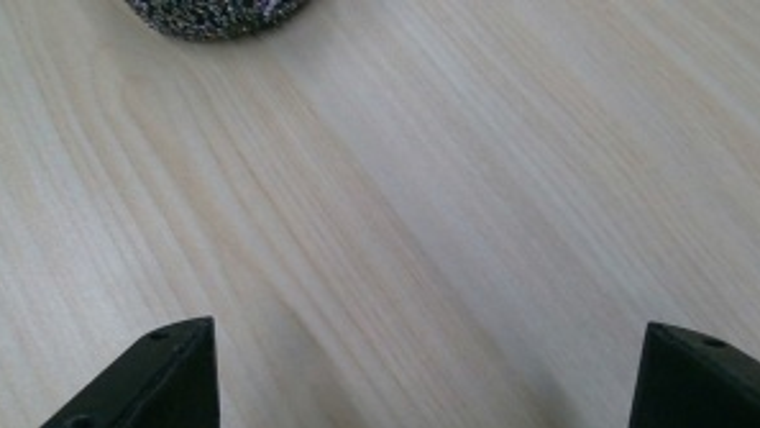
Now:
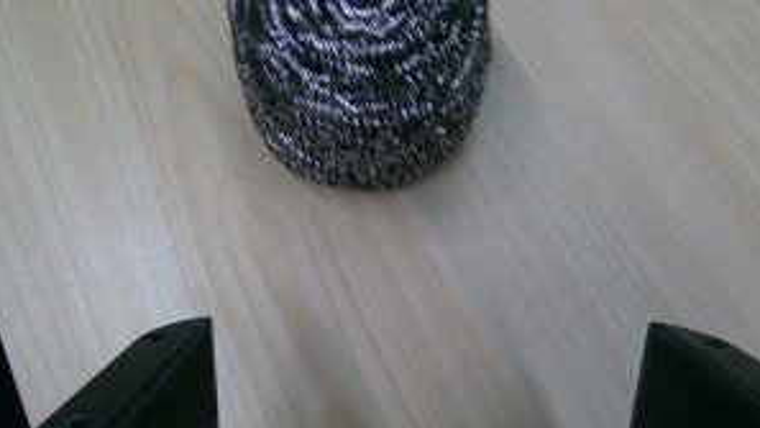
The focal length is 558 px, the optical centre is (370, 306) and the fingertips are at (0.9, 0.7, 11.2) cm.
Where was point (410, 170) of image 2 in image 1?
[271, 10]
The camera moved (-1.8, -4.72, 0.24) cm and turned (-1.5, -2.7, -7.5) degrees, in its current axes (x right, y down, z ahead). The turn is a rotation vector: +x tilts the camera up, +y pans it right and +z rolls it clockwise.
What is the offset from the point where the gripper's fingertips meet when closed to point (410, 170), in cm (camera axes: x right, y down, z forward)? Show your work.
Match in image 1: (271, 10)
Lens distortion: small
With the camera's turn undone = (271, 10) rotated by (1.5, 2.7, 7.5) degrees = (337, -16)
Parallax in y = -16 − 170 = -186 px
Pixels from centre = -16 − 306 = -322 px
Depth = (focal length × move down − pixels from centre × move ahead) ÷ parallax = (558 × (-4.72) − (-322) × 0.24) ÷ (-186) = (-2633.76 − (-77.28)) ÷ (-186) = -2556.48 ÷ (-186) = 13.7 cm
Right of the camera = (x − centre x) × depth ÷ focal length = (410 − 370) × 13.7 ÷ 558 = 1.0 cm
Down from the camera = (y − centre y) × depth ÷ focal length = (170 − 306) × 13.7 ÷ 558 = -3.3 cm
From the fingertips = (right, down, depth) − fingertips = (1.0, -3.3, 13.7) − (0.9, 0.7, 11.2) = (0.1, -4.0, 2.5) cm
If I closed now, would that point be between the fingertips? no
